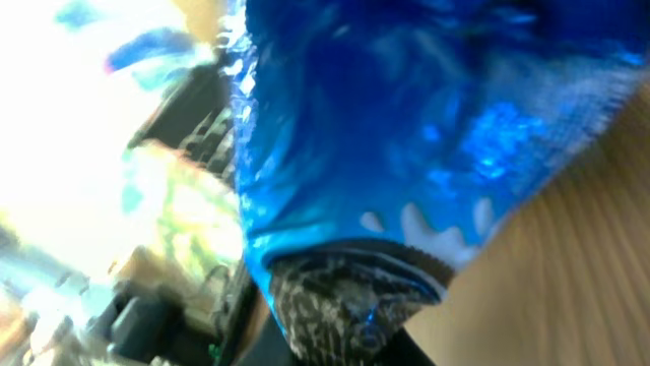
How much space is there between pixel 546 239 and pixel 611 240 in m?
0.040

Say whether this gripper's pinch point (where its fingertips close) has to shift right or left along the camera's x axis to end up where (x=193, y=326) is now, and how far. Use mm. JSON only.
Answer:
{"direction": "left", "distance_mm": 184}

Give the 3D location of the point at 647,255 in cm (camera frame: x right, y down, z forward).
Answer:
(21.1, 4.8, 21.2)

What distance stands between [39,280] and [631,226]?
0.603m

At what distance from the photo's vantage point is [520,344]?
231mm

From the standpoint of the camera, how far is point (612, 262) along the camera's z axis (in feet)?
0.730

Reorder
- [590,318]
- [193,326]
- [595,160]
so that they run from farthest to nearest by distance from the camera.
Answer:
[193,326], [595,160], [590,318]

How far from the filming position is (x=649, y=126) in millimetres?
262

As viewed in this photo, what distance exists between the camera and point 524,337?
23.2 cm

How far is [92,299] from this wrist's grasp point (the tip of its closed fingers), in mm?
437

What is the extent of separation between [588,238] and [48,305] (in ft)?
1.852

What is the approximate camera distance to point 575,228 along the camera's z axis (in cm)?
25.3

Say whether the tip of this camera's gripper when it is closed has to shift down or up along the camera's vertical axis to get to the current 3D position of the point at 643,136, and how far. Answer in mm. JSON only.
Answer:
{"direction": "up", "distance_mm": 71}

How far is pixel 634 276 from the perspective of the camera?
0.692 ft

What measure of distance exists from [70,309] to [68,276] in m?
0.048

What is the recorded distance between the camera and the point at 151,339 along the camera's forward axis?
1.353 ft

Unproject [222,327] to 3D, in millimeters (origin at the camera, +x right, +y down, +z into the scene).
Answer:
(-145, 213, 478)

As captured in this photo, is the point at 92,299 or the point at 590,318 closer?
the point at 590,318

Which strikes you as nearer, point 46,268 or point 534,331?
point 534,331

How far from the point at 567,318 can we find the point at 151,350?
0.442m

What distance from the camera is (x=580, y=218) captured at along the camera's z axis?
25.5cm

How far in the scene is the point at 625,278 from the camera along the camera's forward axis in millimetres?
213

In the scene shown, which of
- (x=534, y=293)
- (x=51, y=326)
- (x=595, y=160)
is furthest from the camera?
(x=51, y=326)

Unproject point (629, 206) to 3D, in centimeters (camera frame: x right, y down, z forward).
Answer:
(22.2, 1.8, 23.6)

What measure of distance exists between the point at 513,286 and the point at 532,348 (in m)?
0.047

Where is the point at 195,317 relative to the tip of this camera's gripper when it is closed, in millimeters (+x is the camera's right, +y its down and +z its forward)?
(-183, 162, 381)
